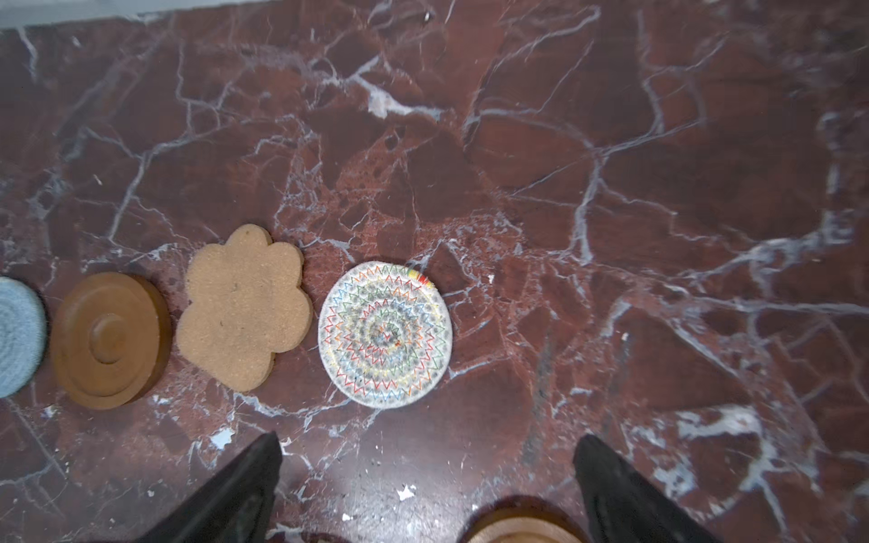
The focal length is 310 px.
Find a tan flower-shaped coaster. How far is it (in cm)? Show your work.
Position in the image: (245, 319)
Edges: (200, 367), (286, 243)
Span in pixels = sqrt((286 - 200)^2 + (367 - 243)^2) = 151 px
Physical span: about 12.0 cm
Depth = focal length * physical span / span in pixels = 310 * 12.0 / 151 = 24.6 cm
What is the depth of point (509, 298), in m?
0.233
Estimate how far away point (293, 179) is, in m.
0.266
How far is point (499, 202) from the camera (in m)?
0.241
